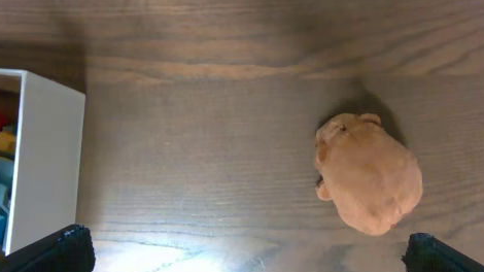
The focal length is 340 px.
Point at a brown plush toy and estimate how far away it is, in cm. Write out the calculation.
Pixel: (367, 166)
Endpoints: (321, 127), (402, 216)
Span in pixels = √((402 − 321)² + (216 − 127)²) = 120 px
Real span ≈ 10.6 cm
Distance from the camera = focal length × real span / span in pixels = 340 × 10.6 / 120 = 30.0 cm
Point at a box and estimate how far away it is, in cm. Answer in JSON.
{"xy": [50, 103], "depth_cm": 29.9}
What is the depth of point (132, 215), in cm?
35.6
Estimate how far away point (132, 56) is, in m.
0.370
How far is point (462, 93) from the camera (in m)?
0.367
